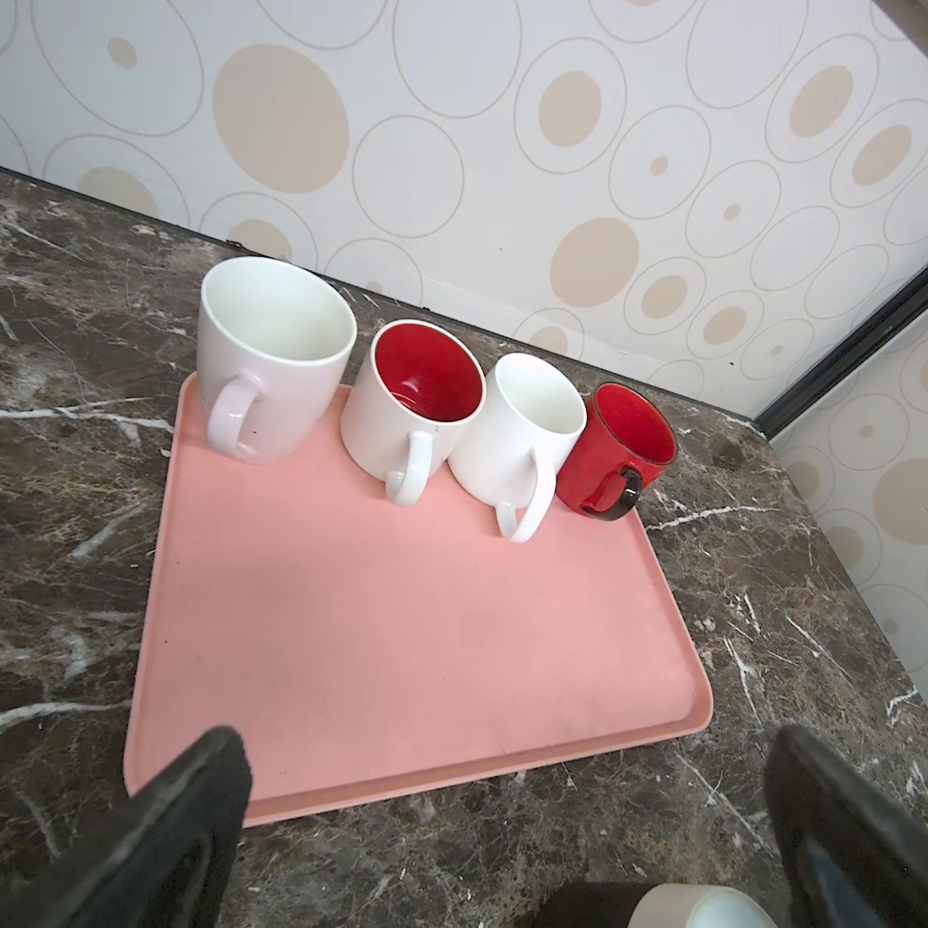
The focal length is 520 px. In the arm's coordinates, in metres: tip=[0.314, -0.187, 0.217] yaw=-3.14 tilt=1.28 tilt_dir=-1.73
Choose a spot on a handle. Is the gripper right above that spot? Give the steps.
Handle: at (404, 481)
Going straight down, the gripper lands at: (263, 910)
Offset right in the image: about 0.014 m
Offset up in the image: about 0.194 m
Image right, in the arm's axes = (cos(yaw), sin(yaw)) = (cos(-3.14), sin(-3.14)) = (-1.000, -0.002)
Image up, in the arm's axes = (-sin(yaw), cos(yaw)) = (0.002, -1.000)
Move = offset right * image right + offset up * image up = 0.014 * (-1.000, -0.002) + 0.194 * (0.002, -1.000) = (-0.014, -0.194) m
Goal = tip + move = (0.314, -0.187) + (-0.014, -0.194) = (0.300, -0.381) m
Distance to move = sqrt((-0.014)^2 + (-0.194)^2) = 0.195 m
Lined up (within 0.02 m)? 0.195 >= 0.02, so no
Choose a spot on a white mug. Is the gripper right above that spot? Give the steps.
White mug: at (259, 365)
Going straight down, the gripper lands at: (263, 910)
Offset right in the image: about -0.082 m
Offset up in the image: about 0.192 m
Image right, in the arm's axes = (cos(yaw), sin(yaw)) = (cos(-3.14), sin(-3.14)) = (-1.000, -0.002)
Image up, in the arm's axes = (-sin(yaw), cos(yaw)) = (0.002, -1.000)
Move = offset right * image right + offset up * image up = -0.082 * (-1.000, -0.002) + 0.192 * (0.002, -1.000) = (0.082, -0.192) m
Goal = tip + move = (0.314, -0.187) + (0.082, -0.192) = (0.396, -0.379) m
Distance to move = sqrt(0.082^2 + (-0.192)^2) = 0.209 m
Lined up (within 0.02 m)? 0.209 >= 0.02, so no
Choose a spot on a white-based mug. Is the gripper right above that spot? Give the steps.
White-based mug: at (419, 391)
Going straight down, the gripper lands at: (263, 910)
Offset right in the image: about 0.016 m
Offset up in the image: about 0.286 m
Image right, in the arm's axes = (cos(yaw), sin(yaw)) = (cos(-3.14), sin(-3.14)) = (-1.000, -0.002)
Image up, in the arm's axes = (-sin(yaw), cos(yaw)) = (0.002, -1.000)
Move = offset right * image right + offset up * image up = 0.016 * (-1.000, -0.002) + 0.286 * (0.002, -1.000) = (-0.015, -0.286) m
Goal = tip + move = (0.314, -0.187) + (-0.015, -0.286) = (0.299, -0.473) m
Distance to move = sqrt((-0.015)^2 + (-0.286)^2) = 0.286 m
Lined up (within 0.02 m)? 0.286 >= 0.02, so no
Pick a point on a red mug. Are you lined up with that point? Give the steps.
Red mug: at (589, 491)
Going straight down, the gripper lands at: (263, 910)
Offset right in the image: about 0.177 m
Offset up in the image: about 0.266 m
Image right, in the arm's axes = (cos(yaw), sin(yaw)) = (cos(-3.14), sin(-3.14)) = (-1.000, -0.002)
Image up, in the arm's axes = (-sin(yaw), cos(yaw)) = (0.002, -1.000)
Move = offset right * image right + offset up * image up = 0.177 * (-1.000, -0.002) + 0.266 * (0.002, -1.000) = (-0.176, -0.266) m
Goal = tip + move = (0.314, -0.187) + (-0.176, -0.266) = (0.138, -0.453) m
Distance to move = sqrt((-0.176)^2 + (-0.266)^2) = 0.319 m
Lined up (within 0.02 m)? 0.319 >= 0.02, so no
